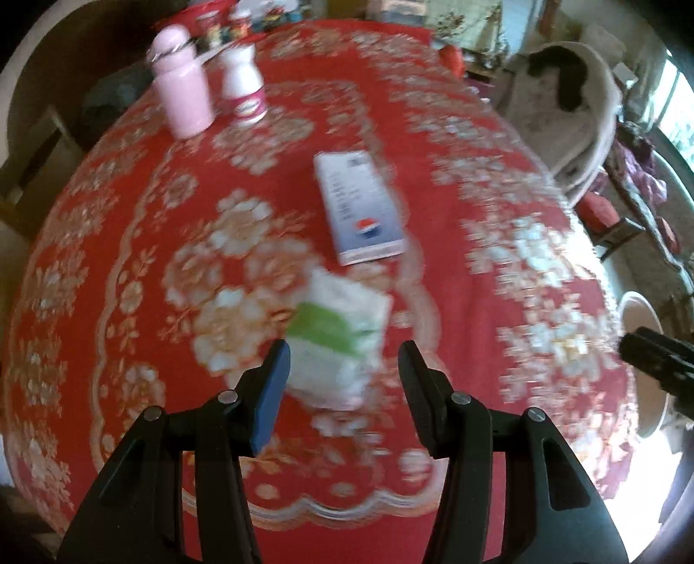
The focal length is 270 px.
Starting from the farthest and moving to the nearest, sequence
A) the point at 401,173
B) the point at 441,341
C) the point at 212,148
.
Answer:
1. the point at 212,148
2. the point at 401,173
3. the point at 441,341

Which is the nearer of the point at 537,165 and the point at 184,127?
the point at 184,127

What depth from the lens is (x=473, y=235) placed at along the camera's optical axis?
0.704 ft

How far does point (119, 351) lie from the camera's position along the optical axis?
0.505 feet

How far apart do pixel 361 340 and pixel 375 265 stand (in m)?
0.066

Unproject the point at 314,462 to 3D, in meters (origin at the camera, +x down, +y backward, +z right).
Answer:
(0.106, -0.132, -0.017)

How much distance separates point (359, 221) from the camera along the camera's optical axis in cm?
19.0

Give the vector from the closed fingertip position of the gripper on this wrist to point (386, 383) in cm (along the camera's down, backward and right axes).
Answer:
(2.7, -2.6, 2.7)

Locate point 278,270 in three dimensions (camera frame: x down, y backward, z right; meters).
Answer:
(-0.010, -0.192, -0.047)

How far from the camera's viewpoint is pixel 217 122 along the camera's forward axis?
30.4 centimetres

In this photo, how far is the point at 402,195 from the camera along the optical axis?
23.3cm

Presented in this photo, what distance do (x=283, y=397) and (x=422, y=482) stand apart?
0.104 m

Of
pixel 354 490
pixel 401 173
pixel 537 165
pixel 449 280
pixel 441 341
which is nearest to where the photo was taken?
pixel 354 490

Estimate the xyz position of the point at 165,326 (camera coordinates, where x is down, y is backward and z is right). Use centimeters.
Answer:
(3.2, -16.7, -13.4)

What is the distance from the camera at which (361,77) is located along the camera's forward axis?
0.392 metres

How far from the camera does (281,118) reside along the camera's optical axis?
0.988ft

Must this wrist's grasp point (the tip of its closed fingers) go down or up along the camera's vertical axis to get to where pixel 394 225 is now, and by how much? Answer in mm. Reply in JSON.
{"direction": "up", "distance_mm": 77}

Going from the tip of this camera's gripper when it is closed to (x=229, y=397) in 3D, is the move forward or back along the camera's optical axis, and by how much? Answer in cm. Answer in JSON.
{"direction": "back", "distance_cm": 5.6}

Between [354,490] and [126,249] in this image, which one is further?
[126,249]

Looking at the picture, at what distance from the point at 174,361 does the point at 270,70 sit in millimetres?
577

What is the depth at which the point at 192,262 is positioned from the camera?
0.194m

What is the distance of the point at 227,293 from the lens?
0.182 metres

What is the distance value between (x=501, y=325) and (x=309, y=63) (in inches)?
23.93

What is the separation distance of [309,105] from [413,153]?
17.6 cm

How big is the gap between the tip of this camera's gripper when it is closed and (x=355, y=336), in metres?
0.022

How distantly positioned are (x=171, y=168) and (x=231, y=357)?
250 mm
